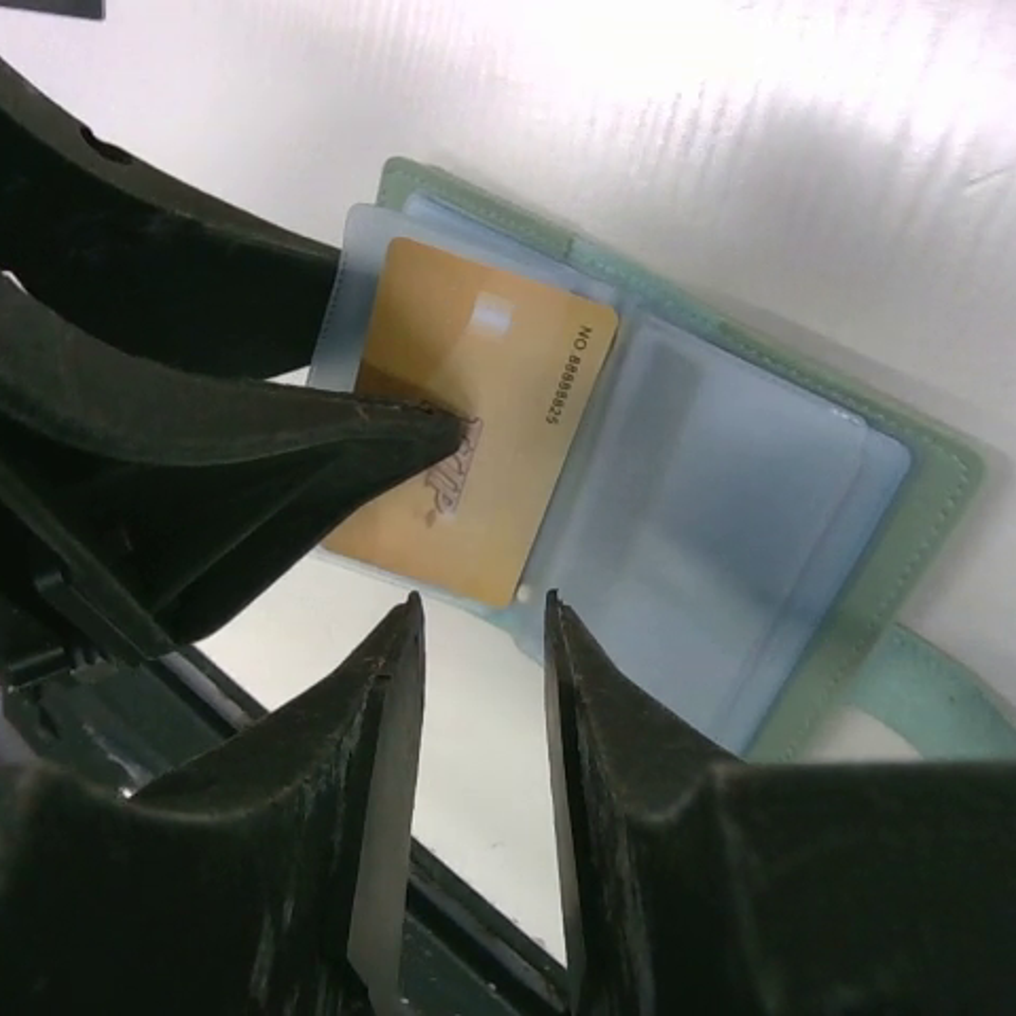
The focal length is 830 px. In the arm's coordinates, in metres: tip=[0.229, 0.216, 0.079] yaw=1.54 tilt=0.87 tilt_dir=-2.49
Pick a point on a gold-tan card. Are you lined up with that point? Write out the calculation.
Gold-tan card: pixel (500, 348)
Where the gripper would land if it went straight down: (648, 545)
Error right in the image ≈ -0.026 m
Error up in the image ≈ 0.046 m
Image right, in the arm's axes = (cos(yaw), sin(yaw)) = (cos(1.54), sin(1.54)) = (0.031, 1.000)
Image up, in the arm's axes = (-sin(yaw), cos(yaw)) = (-1.000, 0.031)
Move = error right × image right + error up × image up = -0.026 × (0.031, 1.000) + 0.046 × (-1.000, 0.031) = (-0.047, -0.025) m
Target = tip + move = (0.229, 0.216) + (-0.047, -0.025) = (0.182, 0.191) m
Distance to move = √((-0.047)² + (-0.025)²) = 0.053 m
Lined up (within 0.02 m)? 0.053 ≥ 0.02, so no
